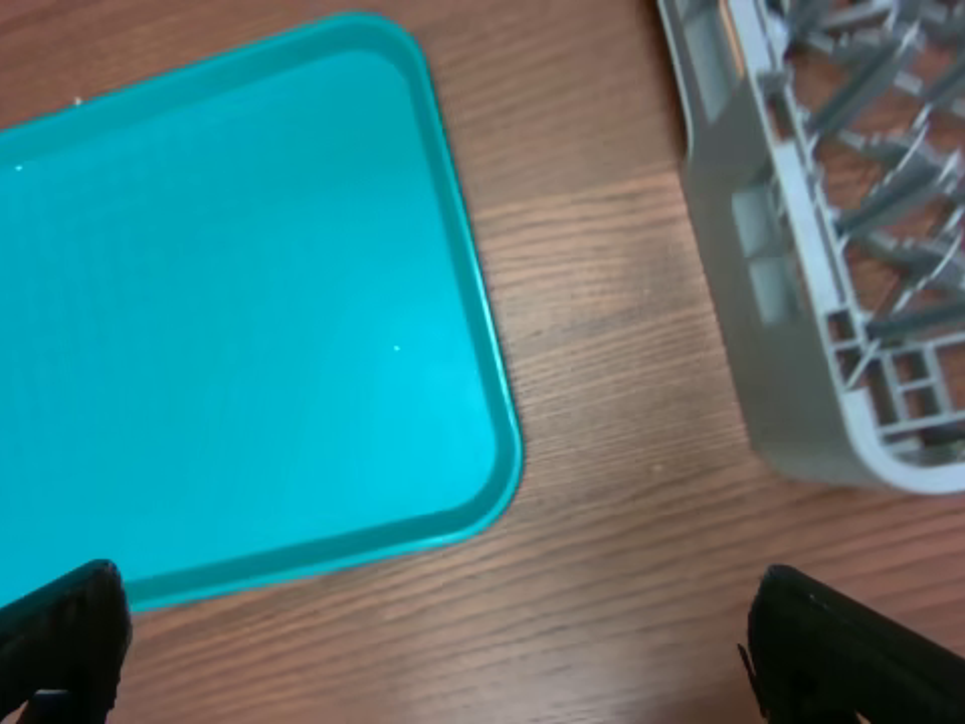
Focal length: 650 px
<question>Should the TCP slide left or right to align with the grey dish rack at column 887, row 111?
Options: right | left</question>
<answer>right</answer>
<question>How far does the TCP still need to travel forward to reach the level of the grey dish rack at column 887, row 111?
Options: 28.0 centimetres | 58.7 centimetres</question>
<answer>28.0 centimetres</answer>
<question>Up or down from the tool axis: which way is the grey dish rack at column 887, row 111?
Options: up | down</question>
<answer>up</answer>
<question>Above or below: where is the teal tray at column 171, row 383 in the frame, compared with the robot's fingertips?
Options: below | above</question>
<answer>above</answer>
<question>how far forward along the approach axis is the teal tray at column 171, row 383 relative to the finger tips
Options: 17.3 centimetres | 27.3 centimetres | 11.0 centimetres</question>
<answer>27.3 centimetres</answer>
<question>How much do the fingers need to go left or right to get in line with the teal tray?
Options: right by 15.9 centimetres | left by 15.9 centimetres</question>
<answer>left by 15.9 centimetres</answer>
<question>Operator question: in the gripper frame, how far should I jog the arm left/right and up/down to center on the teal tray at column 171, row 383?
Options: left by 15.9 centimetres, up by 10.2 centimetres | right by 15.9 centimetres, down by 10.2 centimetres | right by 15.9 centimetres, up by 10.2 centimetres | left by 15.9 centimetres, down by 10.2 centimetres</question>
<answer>left by 15.9 centimetres, down by 10.2 centimetres</answer>
